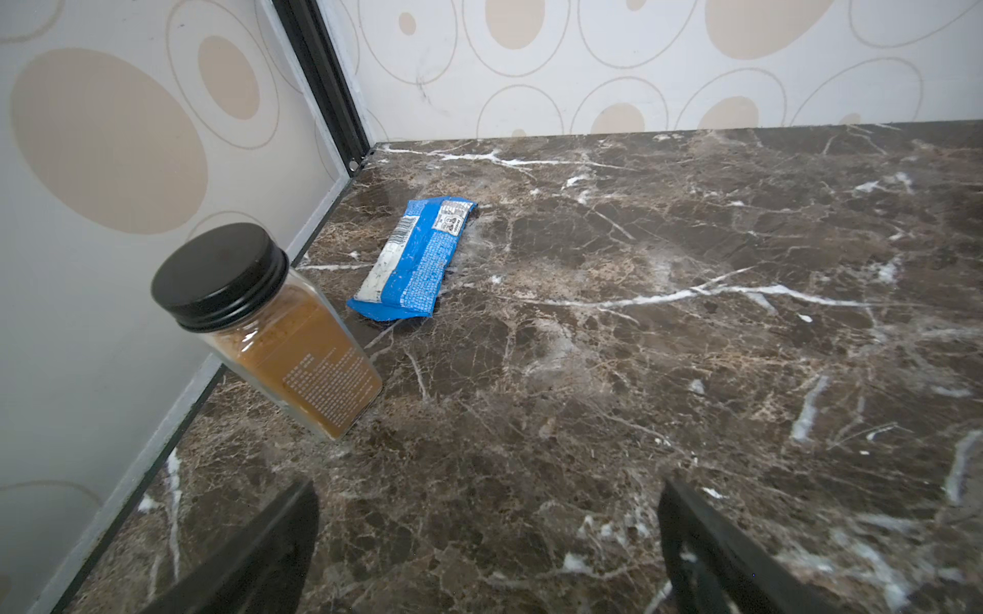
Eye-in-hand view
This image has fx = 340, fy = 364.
Suppose the blue wrapper gets carried past the spice jar to its far side. Would it go right or left across the image? left
Which vertical edge of the picture, left or right, is nearest to the spice jar? left
If the camera's view of one object were obstructed by the other after lining them up, which would be getting obstructed, the blue wrapper or the spice jar? the blue wrapper
